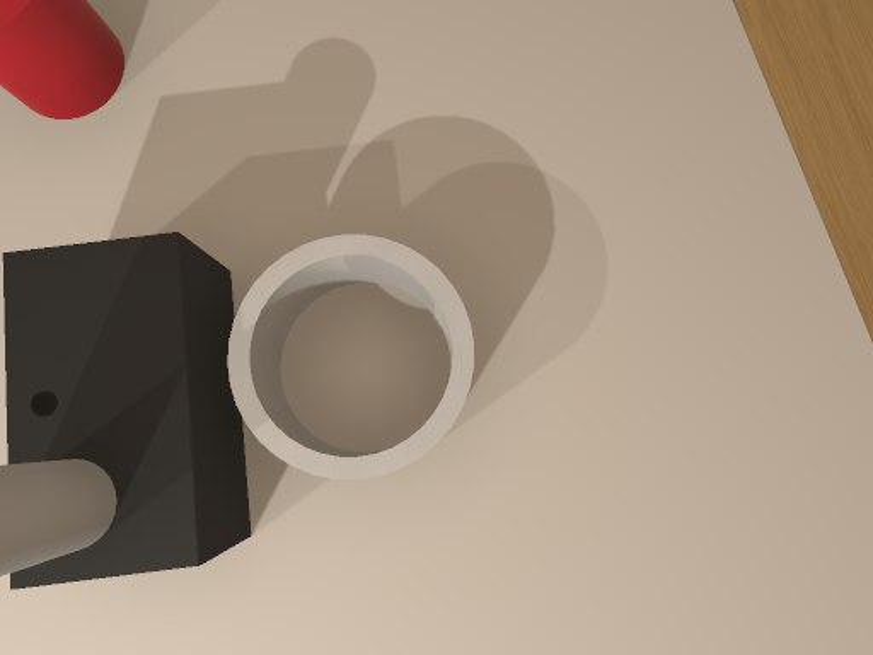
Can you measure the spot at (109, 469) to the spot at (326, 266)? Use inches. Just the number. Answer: 4
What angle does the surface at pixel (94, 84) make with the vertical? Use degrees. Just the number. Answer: 0
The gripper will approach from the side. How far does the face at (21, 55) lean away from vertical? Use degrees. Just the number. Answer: 0
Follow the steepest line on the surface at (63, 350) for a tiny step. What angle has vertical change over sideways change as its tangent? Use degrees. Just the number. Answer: 0
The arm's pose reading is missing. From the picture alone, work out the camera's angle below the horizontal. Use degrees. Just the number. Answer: 81
